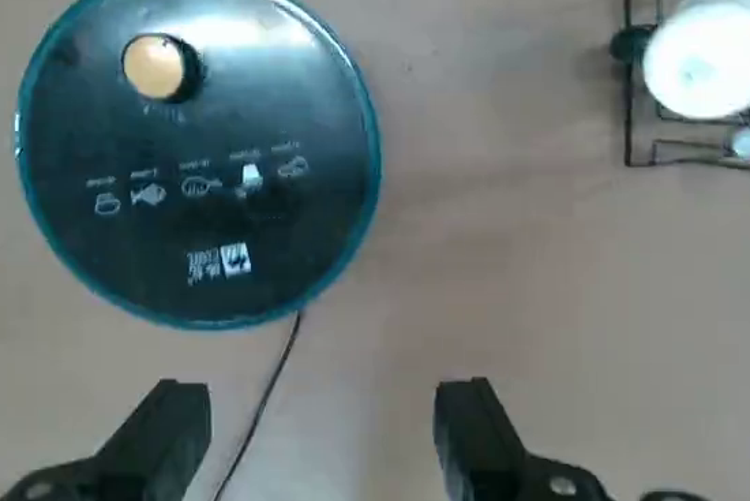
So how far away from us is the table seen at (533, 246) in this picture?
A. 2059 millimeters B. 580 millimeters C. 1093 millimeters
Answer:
B. 580 millimeters
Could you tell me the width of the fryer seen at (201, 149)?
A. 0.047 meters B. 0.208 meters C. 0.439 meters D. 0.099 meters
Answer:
B. 0.208 meters
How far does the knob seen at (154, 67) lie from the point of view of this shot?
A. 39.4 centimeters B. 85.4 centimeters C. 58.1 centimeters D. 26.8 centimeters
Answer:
D. 26.8 centimeters
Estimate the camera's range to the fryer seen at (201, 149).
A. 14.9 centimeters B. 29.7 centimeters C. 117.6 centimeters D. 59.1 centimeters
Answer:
B. 29.7 centimeters
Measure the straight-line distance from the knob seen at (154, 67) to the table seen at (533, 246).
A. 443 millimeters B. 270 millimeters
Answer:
A. 443 millimeters
